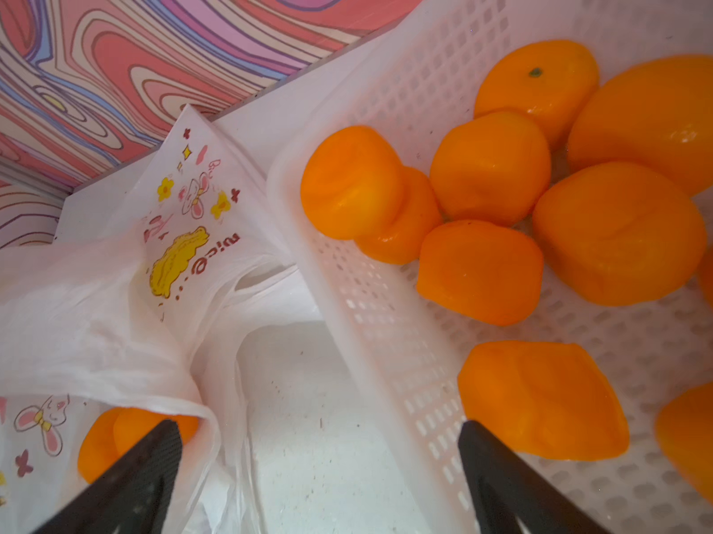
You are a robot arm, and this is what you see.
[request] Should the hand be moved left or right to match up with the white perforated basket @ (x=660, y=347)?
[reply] Right.
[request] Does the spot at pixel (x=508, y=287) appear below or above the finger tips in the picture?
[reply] Above.
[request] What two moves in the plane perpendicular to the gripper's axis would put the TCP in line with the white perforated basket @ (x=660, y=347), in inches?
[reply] Right: 8.1 inches, then down: 1.3 inches.
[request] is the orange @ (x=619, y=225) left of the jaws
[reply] Nope.
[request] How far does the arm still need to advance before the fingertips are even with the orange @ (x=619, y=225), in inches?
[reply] Roughly 3.3 inches.
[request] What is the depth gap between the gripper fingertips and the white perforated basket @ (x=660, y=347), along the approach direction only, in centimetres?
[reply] Roughly 8.1 centimetres.
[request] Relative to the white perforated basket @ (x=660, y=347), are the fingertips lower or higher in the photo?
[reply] Lower.
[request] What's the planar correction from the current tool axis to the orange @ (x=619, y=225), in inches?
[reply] Right: 6.0 inches, then up: 1.5 inches.
